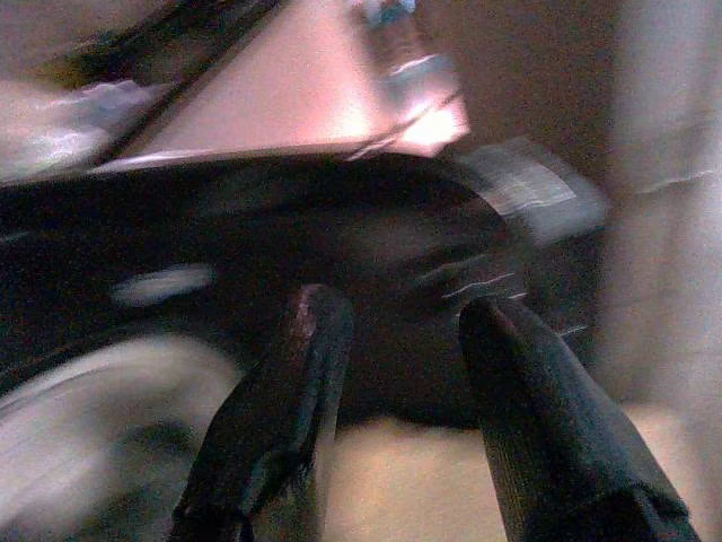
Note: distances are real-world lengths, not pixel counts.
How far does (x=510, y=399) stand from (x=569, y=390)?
0.034ft

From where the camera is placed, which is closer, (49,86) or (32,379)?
(32,379)

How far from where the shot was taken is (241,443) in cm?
6.2

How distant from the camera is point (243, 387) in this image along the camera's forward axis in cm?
6.9

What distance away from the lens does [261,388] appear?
0.222 ft

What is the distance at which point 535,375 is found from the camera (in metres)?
0.069

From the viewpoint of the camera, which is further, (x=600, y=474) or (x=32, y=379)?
(x=32, y=379)

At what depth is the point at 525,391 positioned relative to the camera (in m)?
0.068

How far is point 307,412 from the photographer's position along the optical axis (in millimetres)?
64

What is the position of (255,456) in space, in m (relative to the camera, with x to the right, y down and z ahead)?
(-0.014, 0.024, 0.060)

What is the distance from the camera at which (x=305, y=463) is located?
0.201 ft

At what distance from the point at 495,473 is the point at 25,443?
48.5 cm

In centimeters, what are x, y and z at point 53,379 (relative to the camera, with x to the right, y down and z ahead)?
(-27.1, 9.4, 39.6)

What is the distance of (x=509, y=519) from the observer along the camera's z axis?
0.073m

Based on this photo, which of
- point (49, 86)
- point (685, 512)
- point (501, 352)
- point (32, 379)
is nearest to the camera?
point (685, 512)

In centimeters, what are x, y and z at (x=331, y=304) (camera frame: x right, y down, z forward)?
(-0.7, 0.6, 8.8)

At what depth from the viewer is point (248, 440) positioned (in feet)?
0.203

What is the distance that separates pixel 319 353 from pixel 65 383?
418 millimetres

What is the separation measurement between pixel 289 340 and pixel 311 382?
0.035 ft

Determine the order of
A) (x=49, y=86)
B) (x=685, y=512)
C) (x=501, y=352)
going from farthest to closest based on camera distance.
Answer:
(x=49, y=86)
(x=501, y=352)
(x=685, y=512)

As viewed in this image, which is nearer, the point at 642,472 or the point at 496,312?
the point at 642,472
